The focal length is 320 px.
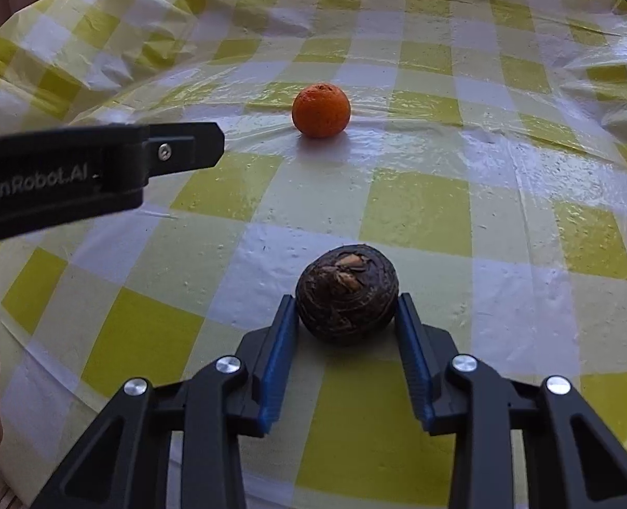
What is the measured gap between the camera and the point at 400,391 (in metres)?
0.110

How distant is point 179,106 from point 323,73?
141 millimetres

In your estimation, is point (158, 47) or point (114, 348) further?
point (158, 47)

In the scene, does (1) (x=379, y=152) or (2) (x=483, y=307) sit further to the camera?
(1) (x=379, y=152)

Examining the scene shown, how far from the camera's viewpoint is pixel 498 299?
12.5cm

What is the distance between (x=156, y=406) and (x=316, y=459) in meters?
0.061

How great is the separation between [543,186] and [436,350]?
150 mm

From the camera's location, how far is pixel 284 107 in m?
0.233

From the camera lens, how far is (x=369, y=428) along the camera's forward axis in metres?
0.104

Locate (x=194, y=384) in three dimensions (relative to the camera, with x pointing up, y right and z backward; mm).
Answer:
(-33, -31, -73)

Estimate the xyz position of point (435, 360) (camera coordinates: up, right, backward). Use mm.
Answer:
(-29, 32, -79)

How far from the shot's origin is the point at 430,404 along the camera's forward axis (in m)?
0.068

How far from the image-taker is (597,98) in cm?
20.4

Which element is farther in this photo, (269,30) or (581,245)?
(269,30)

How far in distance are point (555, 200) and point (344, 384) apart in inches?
6.41

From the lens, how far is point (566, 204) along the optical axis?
151 mm

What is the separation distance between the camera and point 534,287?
0.410 feet

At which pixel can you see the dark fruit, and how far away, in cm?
(346, 292), 11.0 cm
